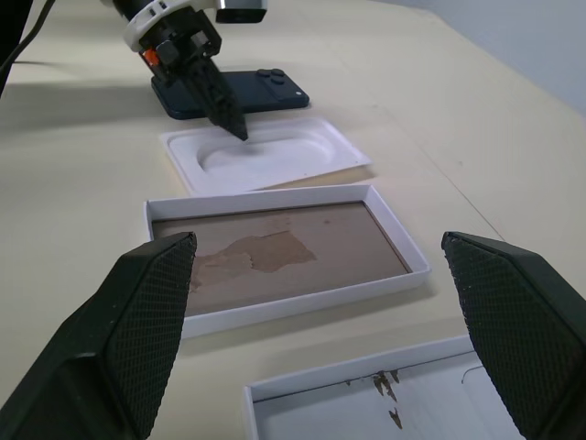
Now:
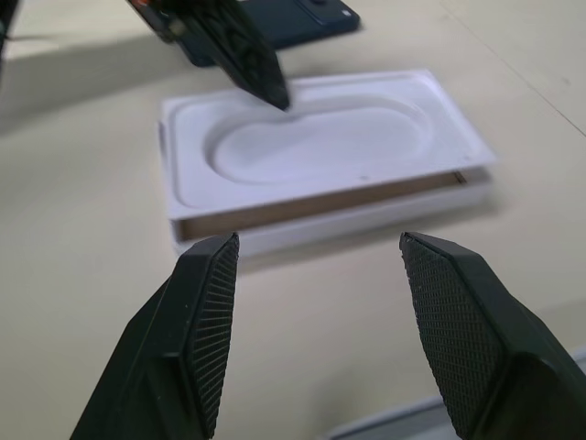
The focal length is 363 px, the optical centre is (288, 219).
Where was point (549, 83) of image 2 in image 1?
[446, 162]
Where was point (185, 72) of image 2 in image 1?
[164, 121]
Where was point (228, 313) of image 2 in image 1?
on the gripper
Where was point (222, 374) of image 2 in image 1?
on the gripper
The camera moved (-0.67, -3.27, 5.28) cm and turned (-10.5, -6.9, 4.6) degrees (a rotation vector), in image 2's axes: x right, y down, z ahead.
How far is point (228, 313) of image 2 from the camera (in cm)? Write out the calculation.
Same point in image 1: it moves with the camera, so can't triangulate
Estimated depth ≈ 8.2 cm
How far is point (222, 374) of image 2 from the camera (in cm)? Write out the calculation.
Same point in image 1: it moves with the camera, so can't triangulate
Estimated depth ≈ 7.6 cm
